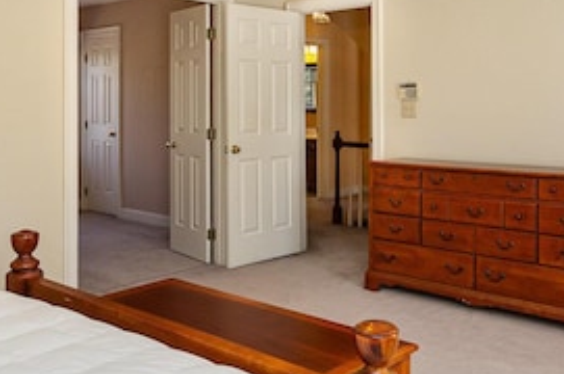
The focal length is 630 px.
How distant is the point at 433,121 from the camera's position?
14.6ft

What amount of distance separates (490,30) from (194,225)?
9.01 feet

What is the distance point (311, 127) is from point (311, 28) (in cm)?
152

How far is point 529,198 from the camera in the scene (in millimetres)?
3539

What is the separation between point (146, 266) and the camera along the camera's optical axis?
5025mm

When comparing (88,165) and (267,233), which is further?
(88,165)

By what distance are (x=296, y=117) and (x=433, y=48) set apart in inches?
54.4

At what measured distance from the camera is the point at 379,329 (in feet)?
4.68

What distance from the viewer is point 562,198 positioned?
11.2 feet

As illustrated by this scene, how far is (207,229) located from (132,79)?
106 inches

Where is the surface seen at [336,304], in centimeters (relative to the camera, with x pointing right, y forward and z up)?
(34, 402, -71)

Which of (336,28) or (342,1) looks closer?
(342,1)

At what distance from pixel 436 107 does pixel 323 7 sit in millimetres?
1303

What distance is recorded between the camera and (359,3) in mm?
4773

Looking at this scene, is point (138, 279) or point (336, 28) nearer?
point (138, 279)

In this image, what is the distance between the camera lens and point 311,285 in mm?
4449

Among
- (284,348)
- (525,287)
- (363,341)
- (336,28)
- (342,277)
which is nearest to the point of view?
(363,341)

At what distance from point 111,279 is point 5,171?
1257 millimetres

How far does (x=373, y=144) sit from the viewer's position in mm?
4827

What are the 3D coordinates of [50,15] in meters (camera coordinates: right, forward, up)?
(-1.39, 3.77, 1.04)

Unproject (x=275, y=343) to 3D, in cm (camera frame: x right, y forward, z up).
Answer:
(-2, 197, -46)

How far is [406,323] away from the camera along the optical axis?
3.69 meters

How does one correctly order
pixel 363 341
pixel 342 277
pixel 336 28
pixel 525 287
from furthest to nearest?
pixel 336 28 > pixel 342 277 > pixel 525 287 > pixel 363 341
